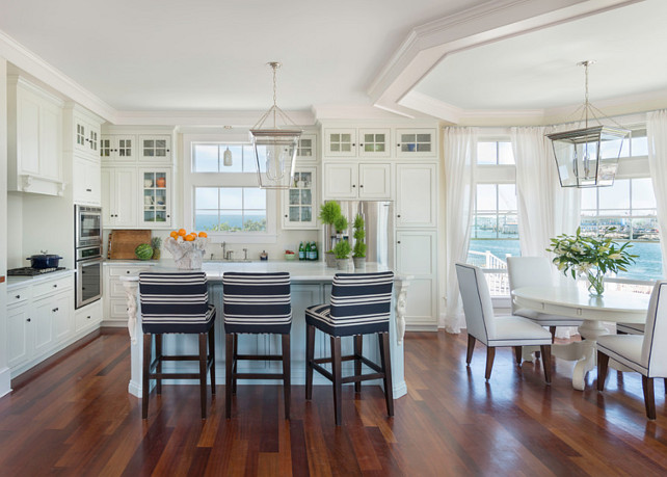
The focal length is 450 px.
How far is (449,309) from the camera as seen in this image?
5.64 m

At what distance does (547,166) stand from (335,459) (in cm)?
457

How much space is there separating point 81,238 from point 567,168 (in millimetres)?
5077

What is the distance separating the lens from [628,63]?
4.01m

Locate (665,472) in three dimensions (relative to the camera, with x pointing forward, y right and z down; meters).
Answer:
(2.39, 1.77, 1.25)

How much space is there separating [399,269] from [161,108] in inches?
141

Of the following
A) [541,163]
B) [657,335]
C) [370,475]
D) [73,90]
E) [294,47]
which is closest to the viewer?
[370,475]

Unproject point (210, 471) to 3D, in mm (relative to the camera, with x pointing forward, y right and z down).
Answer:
(2395, -659, 1245)

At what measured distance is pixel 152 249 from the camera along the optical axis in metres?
5.90

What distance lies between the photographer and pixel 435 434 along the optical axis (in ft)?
9.27

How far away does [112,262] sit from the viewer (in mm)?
5629

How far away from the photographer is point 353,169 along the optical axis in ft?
18.4

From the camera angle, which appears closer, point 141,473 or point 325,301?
point 141,473

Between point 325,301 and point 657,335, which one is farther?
point 325,301

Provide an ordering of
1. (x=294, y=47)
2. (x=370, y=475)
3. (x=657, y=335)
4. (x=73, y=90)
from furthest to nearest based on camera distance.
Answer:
(x=73, y=90), (x=294, y=47), (x=657, y=335), (x=370, y=475)

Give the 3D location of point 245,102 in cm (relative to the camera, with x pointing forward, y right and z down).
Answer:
(528, -103, -160)

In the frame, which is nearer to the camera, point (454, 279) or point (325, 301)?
point (325, 301)

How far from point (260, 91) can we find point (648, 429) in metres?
4.47

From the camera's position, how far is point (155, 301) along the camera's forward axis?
306 centimetres

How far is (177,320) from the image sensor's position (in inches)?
121

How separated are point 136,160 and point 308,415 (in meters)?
4.27

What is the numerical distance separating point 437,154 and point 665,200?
247cm

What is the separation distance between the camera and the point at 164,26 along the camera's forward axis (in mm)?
3262
